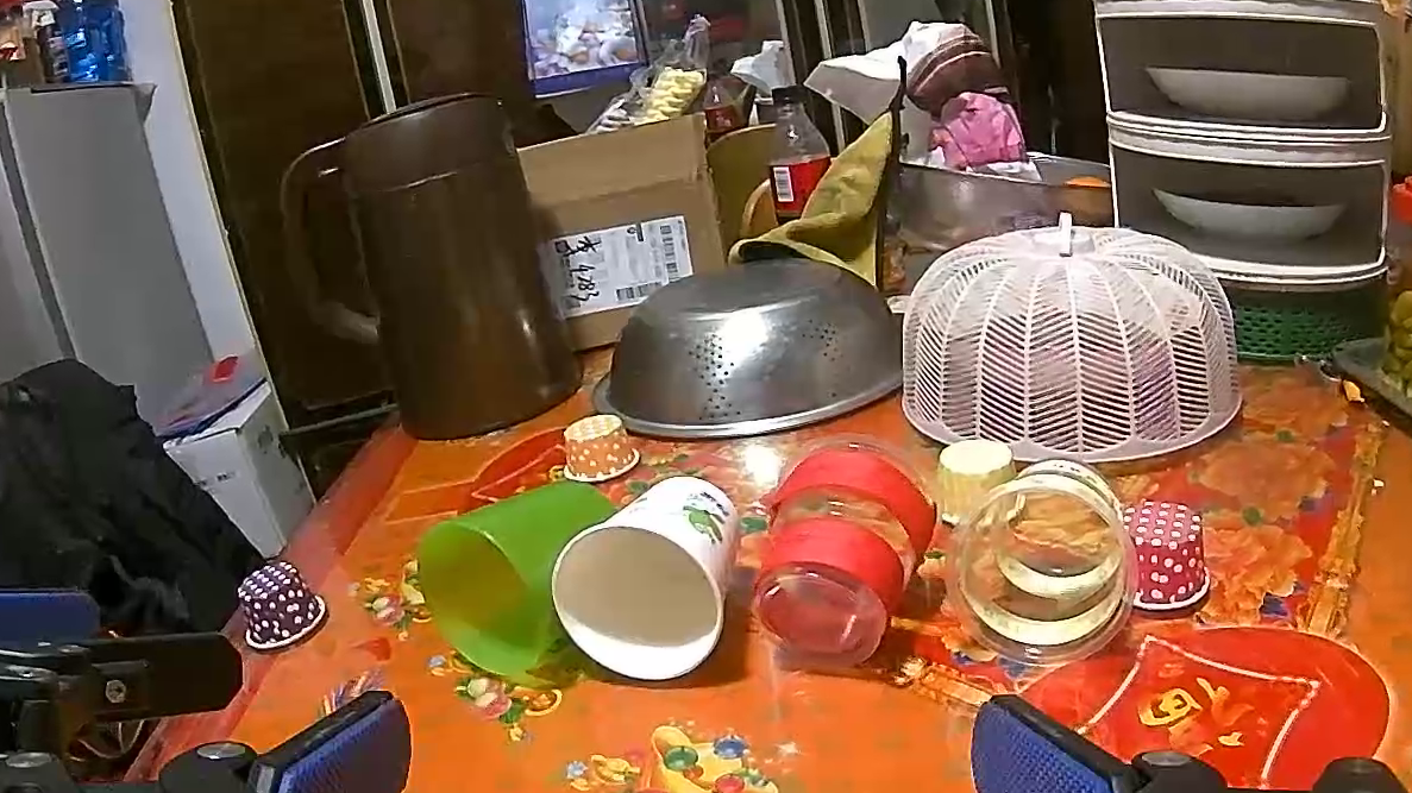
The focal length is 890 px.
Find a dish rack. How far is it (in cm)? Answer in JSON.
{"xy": [1196, 133], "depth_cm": 48.9}
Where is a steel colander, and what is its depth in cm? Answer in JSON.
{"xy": [786, 342], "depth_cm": 58.7}
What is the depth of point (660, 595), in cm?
35.2
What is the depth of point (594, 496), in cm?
40.9
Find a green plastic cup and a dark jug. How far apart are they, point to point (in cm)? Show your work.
Green plastic cup: pixel (489, 558), depth ≈ 36.2 cm
Dark jug: pixel (469, 332), depth ≈ 64.6 cm
Difference in the image plane ≈ 17.2 cm
Depth difference = 64.6 - 36.2 = 28.4 cm
Straight-line distance = √(difference in the image plane² + depth difference²) = √(17.2² + 28.4²) = 33.2 cm
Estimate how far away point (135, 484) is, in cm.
99.1
